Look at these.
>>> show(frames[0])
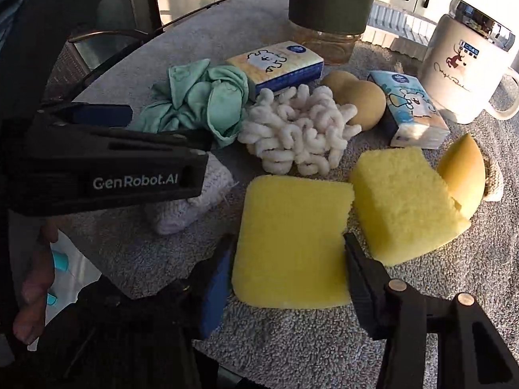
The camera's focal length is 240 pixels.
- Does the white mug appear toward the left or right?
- Right.
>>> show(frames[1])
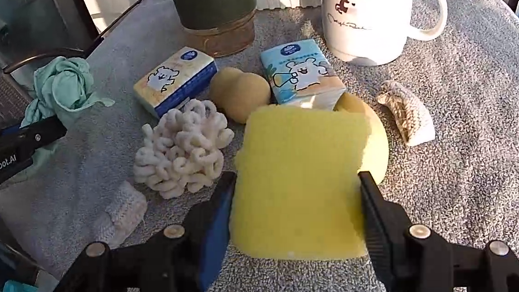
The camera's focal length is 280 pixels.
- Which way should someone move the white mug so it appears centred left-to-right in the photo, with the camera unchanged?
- Left.
